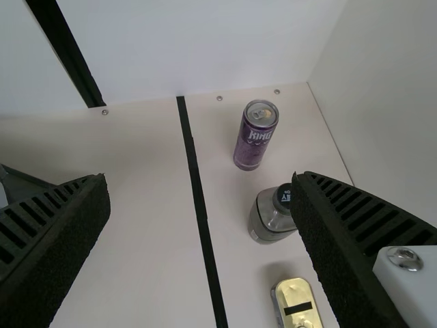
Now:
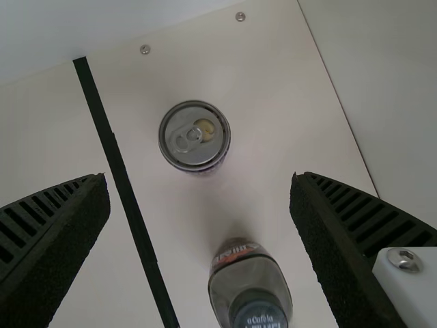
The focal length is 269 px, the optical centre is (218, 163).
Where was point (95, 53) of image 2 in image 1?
[190, 95]
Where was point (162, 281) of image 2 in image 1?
[208, 233]
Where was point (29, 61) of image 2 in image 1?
[156, 91]
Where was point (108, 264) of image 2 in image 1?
[173, 215]
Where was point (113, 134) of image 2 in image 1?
[192, 137]
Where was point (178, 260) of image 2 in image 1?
[222, 220]
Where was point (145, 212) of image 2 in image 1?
[204, 186]
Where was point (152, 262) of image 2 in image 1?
[204, 218]
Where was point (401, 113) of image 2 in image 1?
[368, 138]
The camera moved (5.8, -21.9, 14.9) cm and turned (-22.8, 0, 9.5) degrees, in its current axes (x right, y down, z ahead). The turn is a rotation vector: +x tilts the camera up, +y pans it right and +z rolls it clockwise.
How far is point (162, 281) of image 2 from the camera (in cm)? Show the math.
Match in image 1: (208, 233)
Lens distortion: small
Without the rotation = (208, 233) rotated by (22.8, 0, -9.5) degrees = (211, 125)
Parallax in y = 125 − 281 = -156 px
Pixels from centre = 125 − 163 = -38 px
Depth = (focal length × move down − pixels from centre × move ahead) / parallax = (269 × (-21.9) − (-38) × 14.9) / (-156) = (-5891.1 − (-566.2)) / (-156) = -5324.9 / (-156) = 34.1 cm
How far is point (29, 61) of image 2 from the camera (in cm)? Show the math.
Match in image 1: (156, 91)
Lens distortion: small
Without the rotation = (156, 91) rotated by (22.8, 0, -9.5) degrees = (119, -30)
Parallax in y = -30 − 61 = -91 px
Pixels from centre = -30 − 163 = -193 px
Depth = (focal length × move down − pixels from centre × move ahead) / parallax = (269 × (-21.9) − (-193) × 14.9) / (-91) = (-5891.1 − (-2875.7)) / (-91) = -3015.4 / (-91) = 33.1 cm
